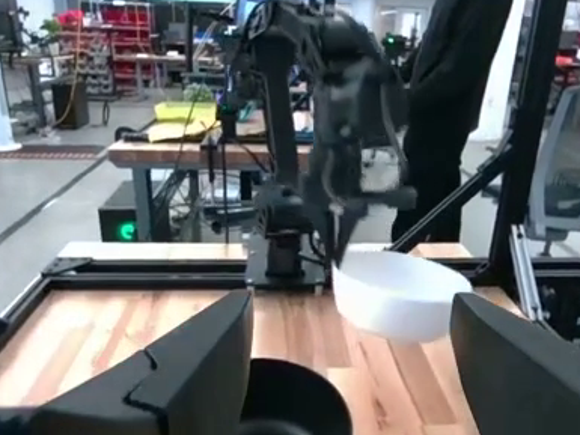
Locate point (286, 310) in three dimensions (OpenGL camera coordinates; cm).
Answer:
(-0.3, -14.3, -74.4)

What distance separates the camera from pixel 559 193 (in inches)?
93.51

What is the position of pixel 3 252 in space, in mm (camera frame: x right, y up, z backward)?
(-1774, -218, -3110)

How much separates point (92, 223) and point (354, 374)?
131.69 inches

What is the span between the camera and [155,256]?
0.892 m

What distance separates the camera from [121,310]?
74.0 centimetres

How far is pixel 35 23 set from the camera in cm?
561.1

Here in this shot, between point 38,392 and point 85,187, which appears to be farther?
point 85,187

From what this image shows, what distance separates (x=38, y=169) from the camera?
489.5cm

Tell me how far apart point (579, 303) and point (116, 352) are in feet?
2.510

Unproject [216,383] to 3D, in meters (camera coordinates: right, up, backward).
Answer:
(-0.012, -0.027, -0.080)

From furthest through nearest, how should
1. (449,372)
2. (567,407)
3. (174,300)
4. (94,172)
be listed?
(94,172) > (174,300) > (449,372) > (567,407)

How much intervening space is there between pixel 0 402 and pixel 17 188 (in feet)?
14.058

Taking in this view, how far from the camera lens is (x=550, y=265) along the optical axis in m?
0.858

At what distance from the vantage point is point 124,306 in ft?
2.475

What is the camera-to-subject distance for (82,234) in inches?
133.72

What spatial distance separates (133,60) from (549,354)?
6.198 m

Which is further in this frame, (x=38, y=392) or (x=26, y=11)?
(x=26, y=11)

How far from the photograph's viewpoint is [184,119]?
7.499 ft

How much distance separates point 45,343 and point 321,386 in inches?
17.68

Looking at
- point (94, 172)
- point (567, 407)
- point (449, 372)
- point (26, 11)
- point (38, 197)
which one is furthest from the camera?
point (26, 11)

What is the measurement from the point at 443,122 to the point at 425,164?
0.150m

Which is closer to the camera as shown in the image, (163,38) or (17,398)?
(17,398)
